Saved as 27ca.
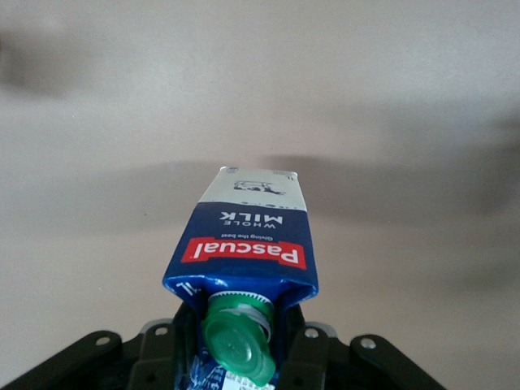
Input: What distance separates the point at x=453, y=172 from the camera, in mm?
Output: ~428 mm
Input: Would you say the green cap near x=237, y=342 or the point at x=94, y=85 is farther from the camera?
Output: the point at x=94, y=85
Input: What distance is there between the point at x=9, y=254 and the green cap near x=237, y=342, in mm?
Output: ~518 mm
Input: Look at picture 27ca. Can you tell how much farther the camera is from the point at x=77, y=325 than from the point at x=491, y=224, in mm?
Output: ~68 mm
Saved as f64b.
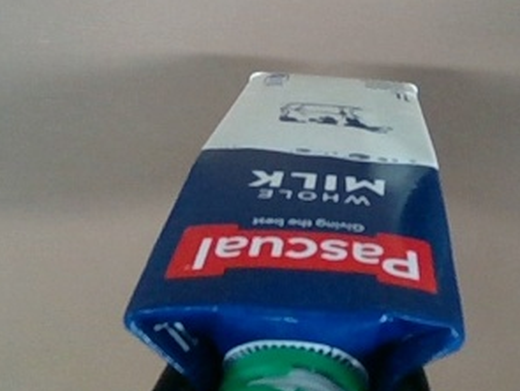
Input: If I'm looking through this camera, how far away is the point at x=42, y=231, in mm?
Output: ~455 mm
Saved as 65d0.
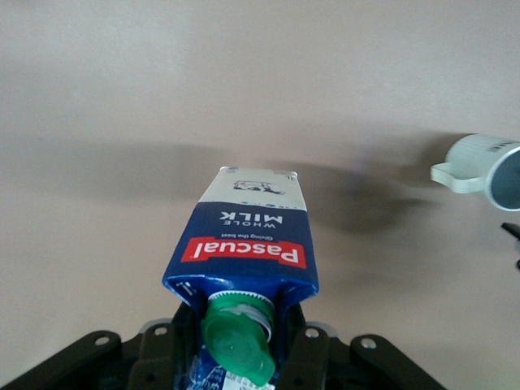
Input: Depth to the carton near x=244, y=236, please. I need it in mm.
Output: ~165 mm
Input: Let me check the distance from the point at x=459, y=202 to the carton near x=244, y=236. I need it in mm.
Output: ~440 mm
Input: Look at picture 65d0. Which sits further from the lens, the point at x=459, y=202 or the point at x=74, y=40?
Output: the point at x=459, y=202
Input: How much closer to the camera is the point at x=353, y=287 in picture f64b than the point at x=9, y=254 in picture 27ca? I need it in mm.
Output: 337 mm
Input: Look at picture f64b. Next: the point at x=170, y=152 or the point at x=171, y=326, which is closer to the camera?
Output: the point at x=171, y=326
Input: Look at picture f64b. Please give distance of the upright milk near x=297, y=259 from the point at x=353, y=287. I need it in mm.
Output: ~15 mm
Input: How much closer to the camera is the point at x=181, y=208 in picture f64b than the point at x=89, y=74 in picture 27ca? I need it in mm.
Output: 227 mm
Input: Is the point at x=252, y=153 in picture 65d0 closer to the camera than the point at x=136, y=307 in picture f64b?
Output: nope
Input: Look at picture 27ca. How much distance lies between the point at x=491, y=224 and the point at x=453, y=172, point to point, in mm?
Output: ~102 mm
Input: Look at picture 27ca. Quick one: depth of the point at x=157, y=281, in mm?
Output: ~489 mm
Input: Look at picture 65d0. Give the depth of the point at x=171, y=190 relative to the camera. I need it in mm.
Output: ~463 mm
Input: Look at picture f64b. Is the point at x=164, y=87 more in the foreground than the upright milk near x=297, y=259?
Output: nope
